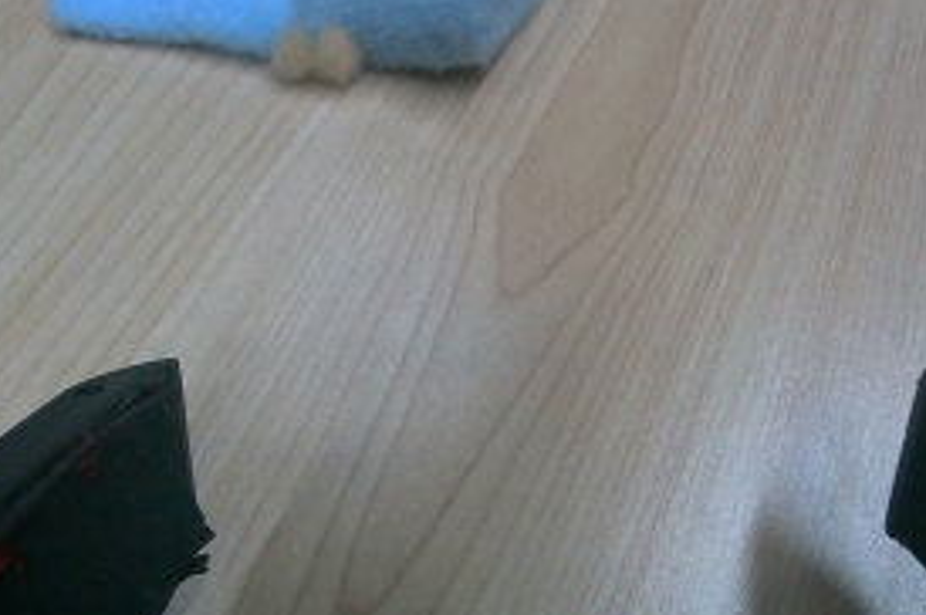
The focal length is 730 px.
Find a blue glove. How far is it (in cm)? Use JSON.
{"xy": [326, 18], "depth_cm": 14.8}
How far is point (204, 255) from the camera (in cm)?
13.3
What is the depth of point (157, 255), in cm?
13.3
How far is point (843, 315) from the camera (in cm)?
12.3
